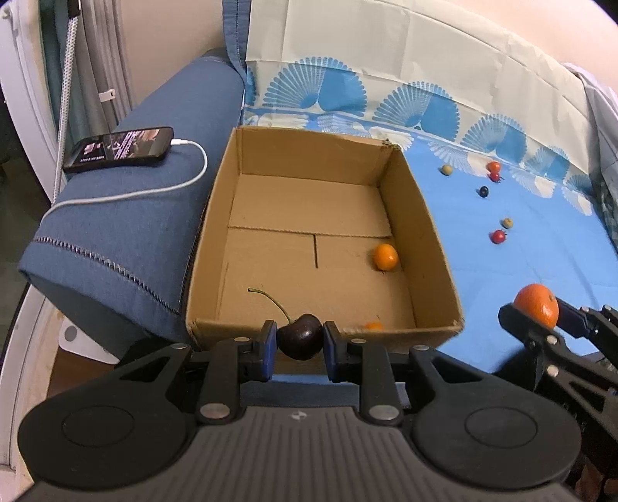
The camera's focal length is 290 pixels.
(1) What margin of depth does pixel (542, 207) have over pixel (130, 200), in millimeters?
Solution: Pixel (542, 207) is more remote from the camera than pixel (130, 200) by 356 mm.
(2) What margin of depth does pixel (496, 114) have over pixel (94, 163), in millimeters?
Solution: Pixel (496, 114) is more remote from the camera than pixel (94, 163) by 368 mm.
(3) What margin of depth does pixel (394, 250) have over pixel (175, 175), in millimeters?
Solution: Pixel (394, 250) is more remote from the camera than pixel (175, 175) by 83 mm.
